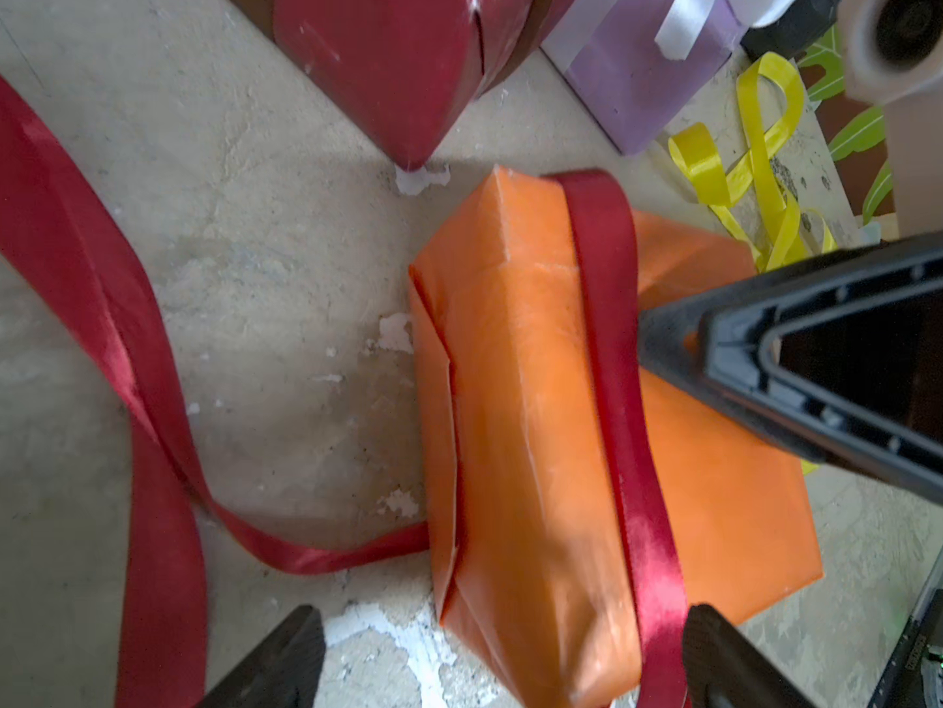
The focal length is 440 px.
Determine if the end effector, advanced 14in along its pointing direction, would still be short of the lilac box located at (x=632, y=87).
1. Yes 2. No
2

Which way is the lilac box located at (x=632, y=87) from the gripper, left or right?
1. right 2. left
1

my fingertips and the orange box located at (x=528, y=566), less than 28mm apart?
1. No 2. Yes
2

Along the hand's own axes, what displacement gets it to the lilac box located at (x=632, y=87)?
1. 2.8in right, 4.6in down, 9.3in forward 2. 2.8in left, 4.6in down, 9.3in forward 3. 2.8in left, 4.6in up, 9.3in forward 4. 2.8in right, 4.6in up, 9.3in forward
4

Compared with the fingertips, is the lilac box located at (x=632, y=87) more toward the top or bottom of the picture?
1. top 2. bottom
1

